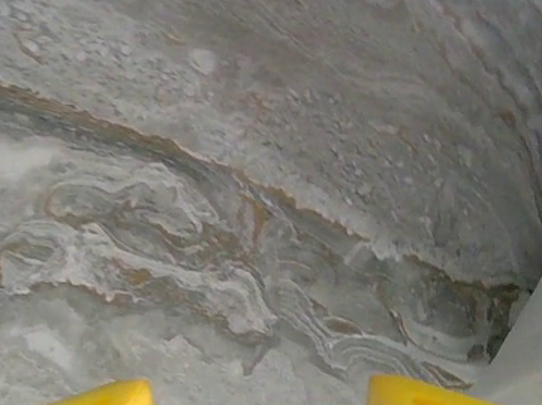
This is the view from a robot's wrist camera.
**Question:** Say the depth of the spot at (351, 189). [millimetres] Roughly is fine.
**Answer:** 240 millimeters

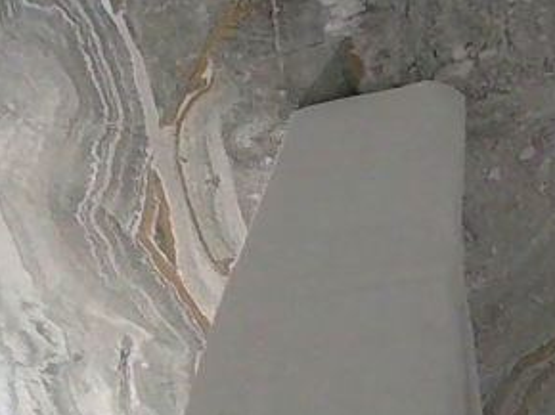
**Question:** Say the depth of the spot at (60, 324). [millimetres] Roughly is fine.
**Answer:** 163 millimeters

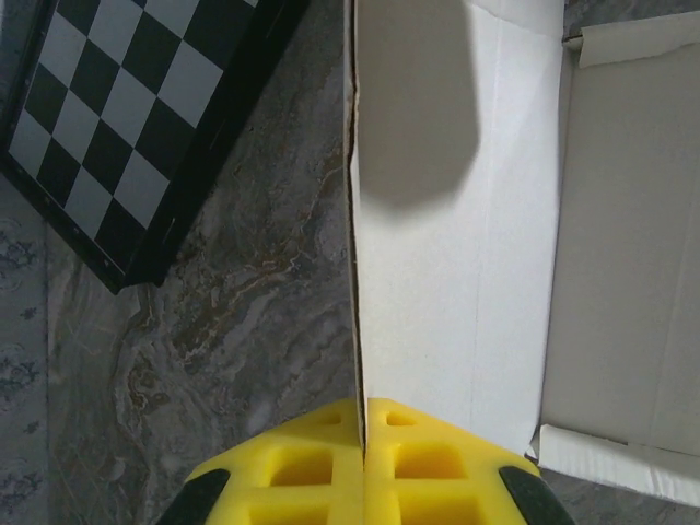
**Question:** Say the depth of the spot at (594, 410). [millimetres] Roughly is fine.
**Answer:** 221 millimeters

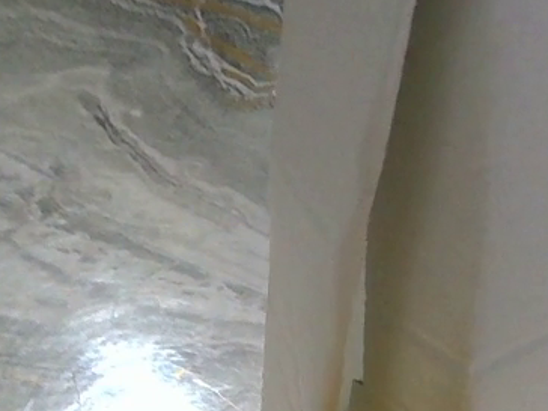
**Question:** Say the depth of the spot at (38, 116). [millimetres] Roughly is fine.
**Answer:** 85 millimeters

